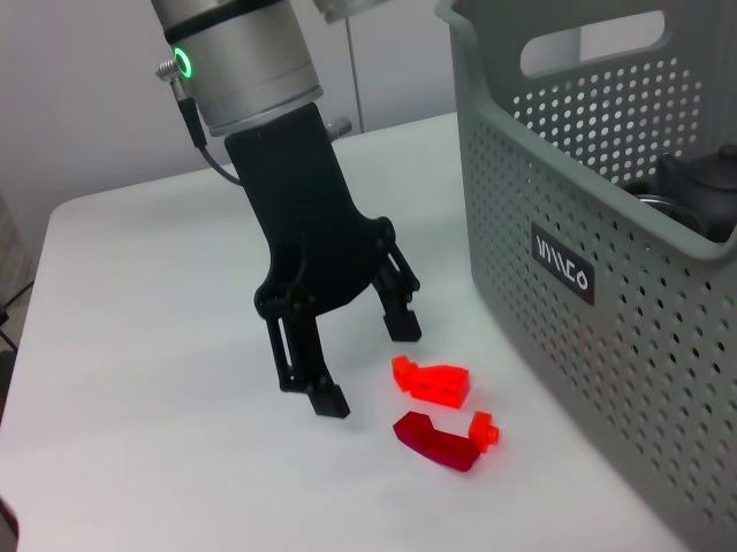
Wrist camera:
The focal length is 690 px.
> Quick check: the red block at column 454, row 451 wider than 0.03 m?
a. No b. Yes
a
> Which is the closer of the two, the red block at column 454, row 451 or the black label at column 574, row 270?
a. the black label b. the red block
a
